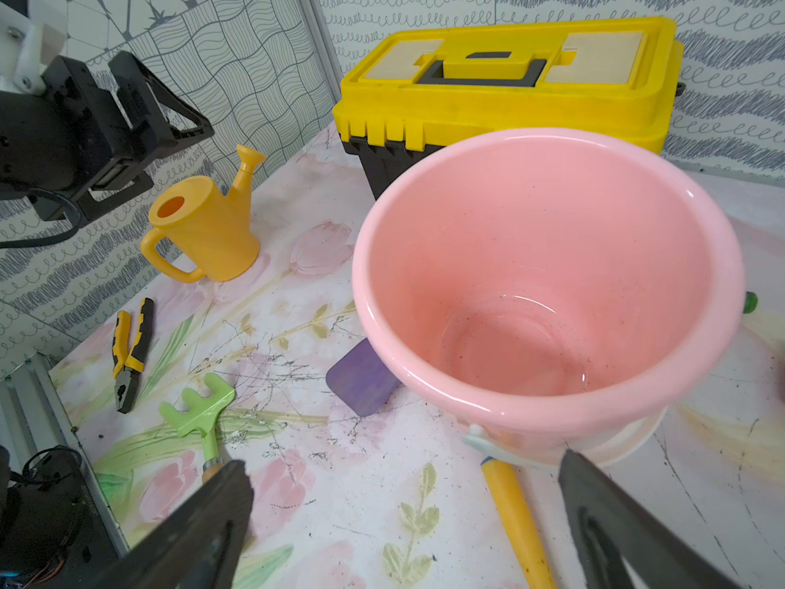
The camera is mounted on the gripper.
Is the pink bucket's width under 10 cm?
No.
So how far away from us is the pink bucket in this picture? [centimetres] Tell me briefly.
Roughly 33.8 cm from the viewpoint.
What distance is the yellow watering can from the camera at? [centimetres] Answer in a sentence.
The depth is 44.5 cm.
